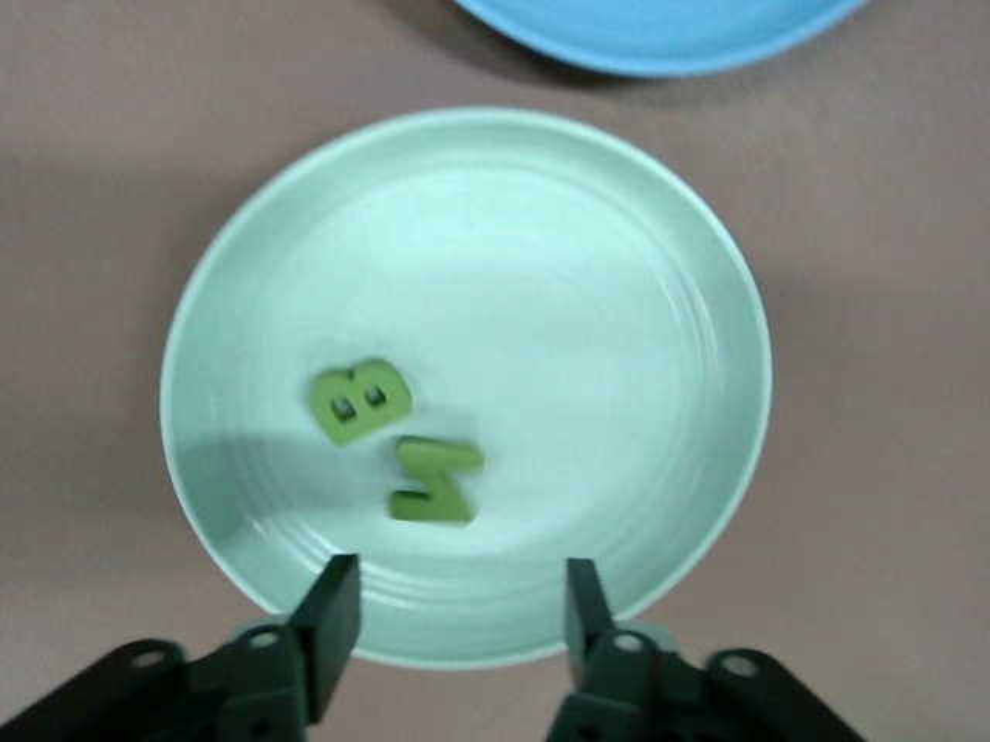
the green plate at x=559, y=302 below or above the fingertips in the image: above
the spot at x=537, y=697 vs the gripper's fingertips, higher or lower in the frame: lower
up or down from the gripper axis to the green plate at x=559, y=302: up
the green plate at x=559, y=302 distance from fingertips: 4.0 in
